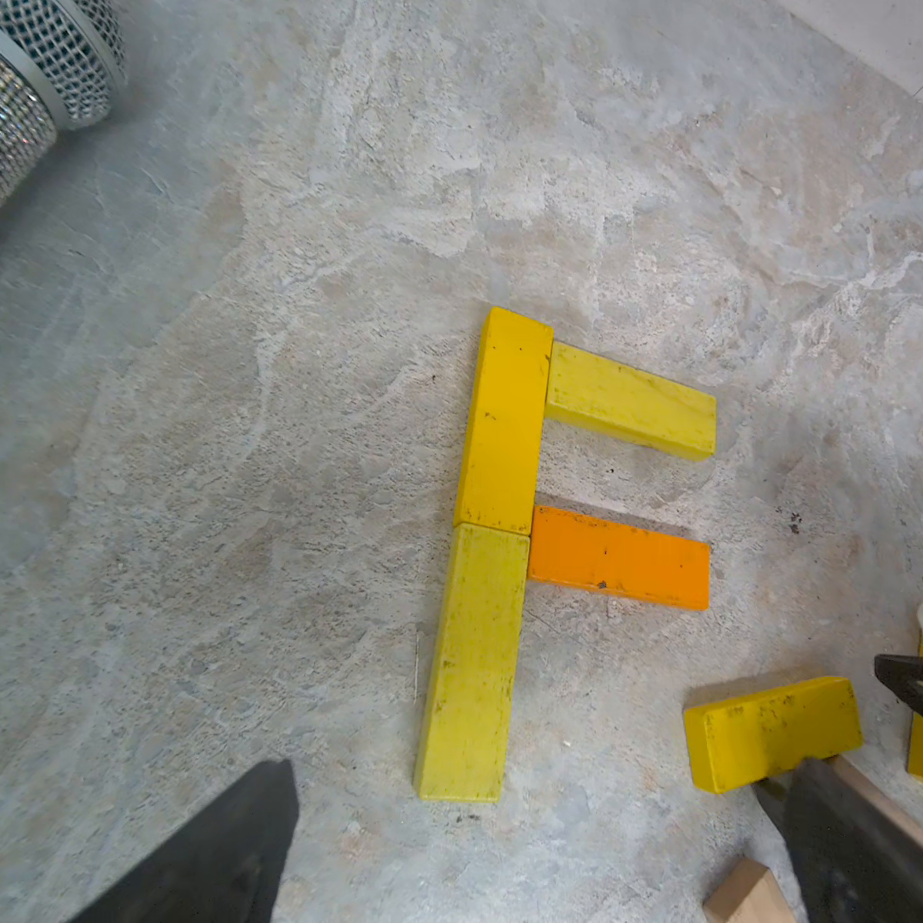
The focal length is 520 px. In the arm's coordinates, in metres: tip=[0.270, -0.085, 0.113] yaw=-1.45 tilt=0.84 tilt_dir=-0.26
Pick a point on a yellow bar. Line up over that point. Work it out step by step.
Yellow bar: at (475, 658)
Spot straight below the gripper: (439, 721)
Gap right in the image ≈ 0.012 m
Gap up in the image ≈ 0.019 m
Image right, in the arm's axes = (cos(yaw), sin(yaw)) = (cos(-1.45), sin(-1.45)) = (0.121, -0.993)
Image up, in the arm's axes = (-sin(yaw), cos(yaw)) = (0.993, 0.121)
Move = gap right × image right + gap up × image up = 0.012 × (0.121, -0.993) + 0.019 × (0.993, 0.121) = (0.020, -0.010) m
Goal = tip + move = (0.270, -0.085) + (0.020, -0.010) = (0.290, -0.095) m
Length of the move = √(0.020² + (-0.010)²) = 0.022 m
Lined up before moving (within 0.02 m)? 0.022 ≥ 0.02, so no
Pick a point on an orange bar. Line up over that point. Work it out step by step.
Orange bar: at (598, 555)
Spot straight below the gripper: (439, 721)
Gap right in the image ≈ 0.061 m
Gap up in the image ≈ 0.055 m
Image right, in the arm's axes = (cos(yaw), sin(yaw)) = (cos(-1.45), sin(-1.45)) = (0.121, -0.993)
Image up, in the arm's axes = (-sin(yaw), cos(yaw)) = (0.993, 0.121)
Move = gap right × image right + gap up × image up = 0.061 × (0.121, -0.993) + 0.055 × (0.993, 0.121) = (0.062, -0.054) m
Goal = tip + move = (0.270, -0.085) + (0.062, -0.054) = (0.332, -0.139) m
Length of the move = √(0.062² + (-0.054)²) = 0.082 m
Lined up before moving (within 0.02 m)? 0.082 ≥ 0.02, so no
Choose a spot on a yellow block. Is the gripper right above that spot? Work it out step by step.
Yellow block: at (608, 398)
Spot straight below the gripper: (439, 721)
Gap right in the image ≈ 0.067 m
Gap up in the image ≈ 0.120 m
Image right, in the arm's axes = (cos(yaw), sin(yaw)) = (cos(-1.45), sin(-1.45)) = (0.121, -0.993)
Image up, in the arm's axes = (-sin(yaw), cos(yaw)) = (0.993, 0.121)
Move = gap right × image right + gap up × image up = 0.067 × (0.121, -0.993) + 0.120 × (0.993, 0.121) = (0.127, -0.052) m
Goal = tip + move = (0.270, -0.085) + (0.127, -0.052) = (0.397, -0.137) m
Length of the move = √(0.127² + (-0.052)²) = 0.137 m
Lined up (within 0.02 m)? 0.137 ≥ 0.02, so no
